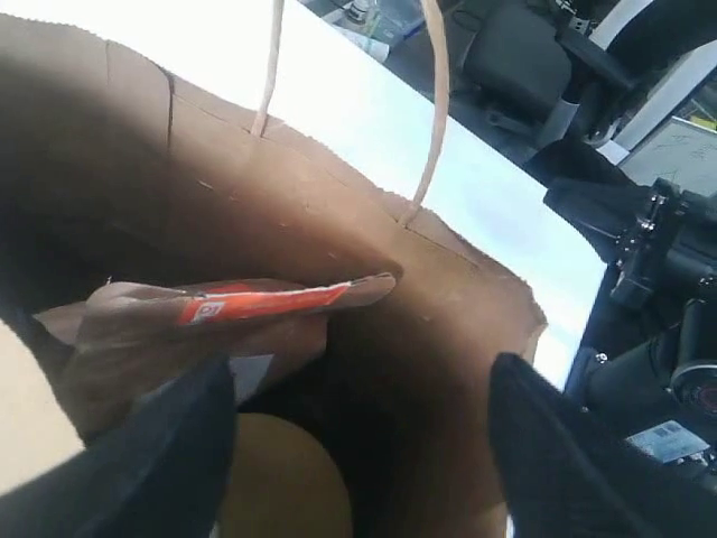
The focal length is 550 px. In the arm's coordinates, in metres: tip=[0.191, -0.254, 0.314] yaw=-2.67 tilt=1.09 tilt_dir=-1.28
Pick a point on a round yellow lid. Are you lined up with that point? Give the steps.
Round yellow lid: at (279, 482)
Going straight down, the gripper lands at: (248, 530)
Offset right in the picture ≈ 0.010 m
Offset up in the picture ≈ 0.019 m
Picture right, in the arm's axes = (cos(yaw), sin(yaw)) = (cos(-2.67), sin(-2.67)) = (-0.891, -0.454)
Picture up, in the arm's axes = (-sin(yaw), cos(yaw)) = (0.454, -0.891)
Move = offset right · picture right + offset up · picture up = 0.010 · (-0.891, -0.454) + 0.019 · (0.454, -0.891) = (0.000, -0.021) m
New position = tip + move = (0.191, -0.254) + (0.000, -0.021) = (0.191, -0.275) m
Distance to move = √(0.000² + (-0.021)²) = 0.021 m
Lined up (within 0.02 m)? 0.021 ≥ 0.02, so no
